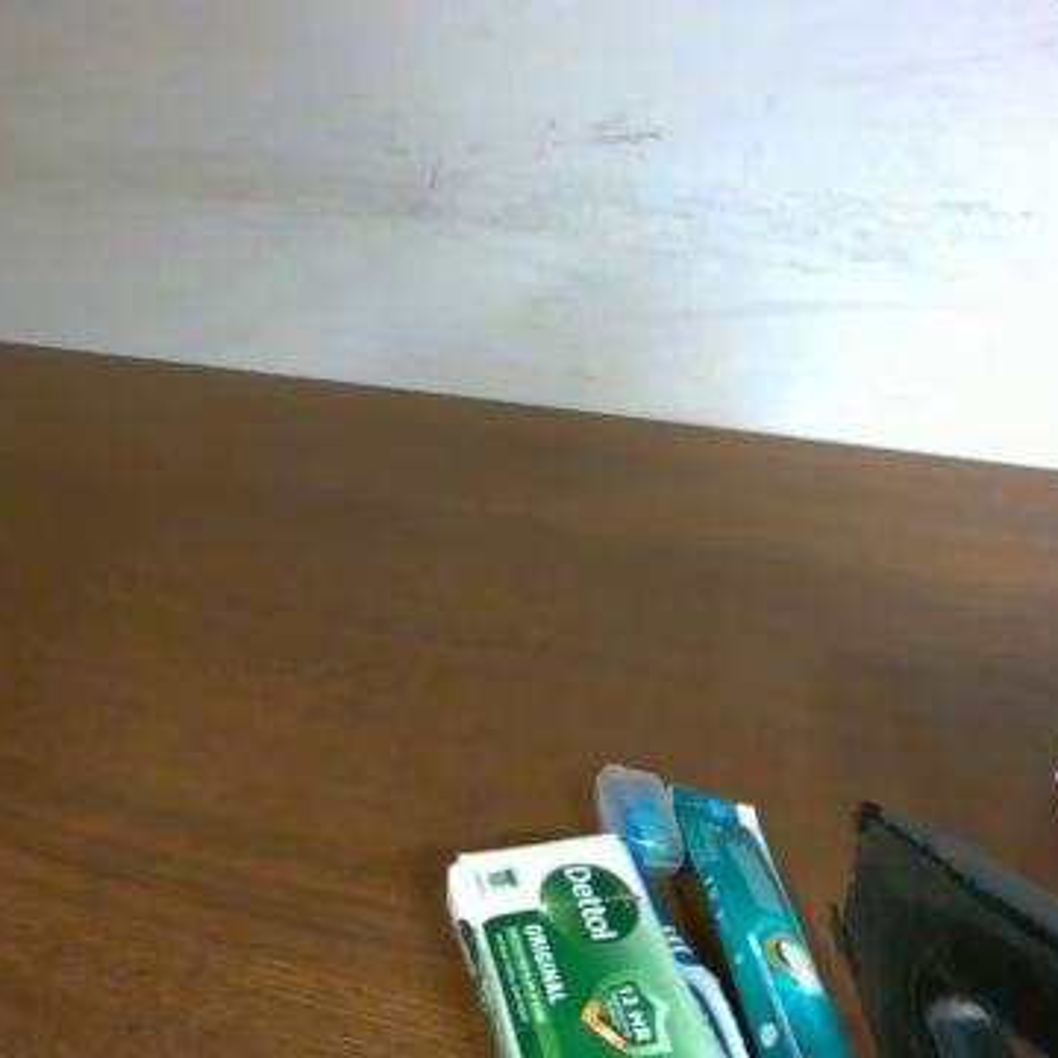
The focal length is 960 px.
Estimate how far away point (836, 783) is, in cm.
33.8
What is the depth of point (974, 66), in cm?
48.2
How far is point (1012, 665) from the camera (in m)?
0.395
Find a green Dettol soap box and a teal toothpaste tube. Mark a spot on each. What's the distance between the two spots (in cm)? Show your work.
Green Dettol soap box: at (583, 994), depth ≈ 24.0 cm
Teal toothpaste tube: at (786, 1003), depth ≈ 25.0 cm
Difference across the image ≈ 5.6 cm
Depth difference = 25.0 − 24.0 = 1.0 cm
Distance = √(difference across the image² + depth difference²) = √(5.6² + 1.0²) = 5.7 cm
